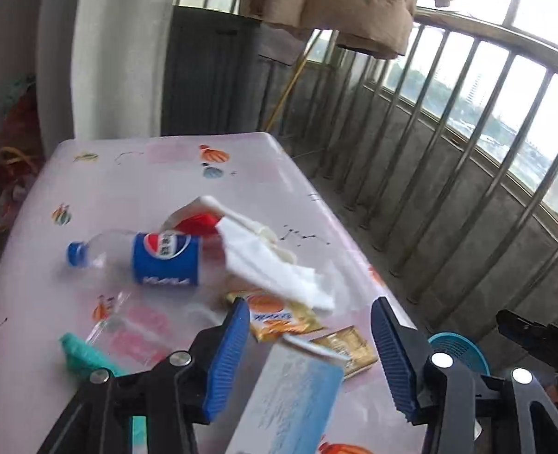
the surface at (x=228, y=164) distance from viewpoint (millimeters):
584
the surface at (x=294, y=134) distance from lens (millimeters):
1728
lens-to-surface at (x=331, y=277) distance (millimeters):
393
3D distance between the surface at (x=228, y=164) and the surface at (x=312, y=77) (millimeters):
1322
